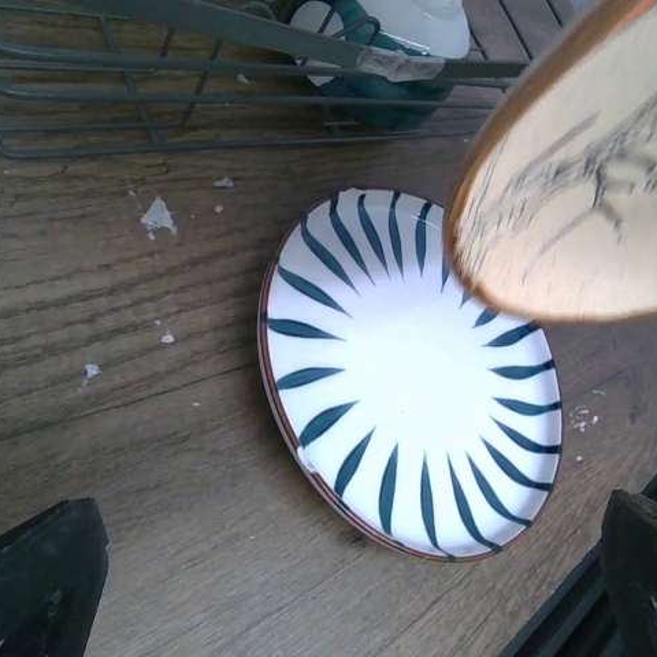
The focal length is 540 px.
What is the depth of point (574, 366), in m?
0.387
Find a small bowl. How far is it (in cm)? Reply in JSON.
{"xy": [418, 28], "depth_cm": 27.9}
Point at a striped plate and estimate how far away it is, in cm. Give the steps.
Location: (415, 397)
Endpoints: (287, 236), (525, 526)
Apparent size = sqrt((525 - 287)^2 + (526 - 236)^2) = 375 px
Real size ≈ 19.3 cm
Depth = focal length * real size / apparent size = 540 * 19.3 / 375 = 27.8 cm
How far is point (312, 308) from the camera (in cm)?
26.2
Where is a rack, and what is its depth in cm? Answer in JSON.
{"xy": [65, 78], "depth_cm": 24.0}
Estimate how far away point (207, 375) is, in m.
0.230
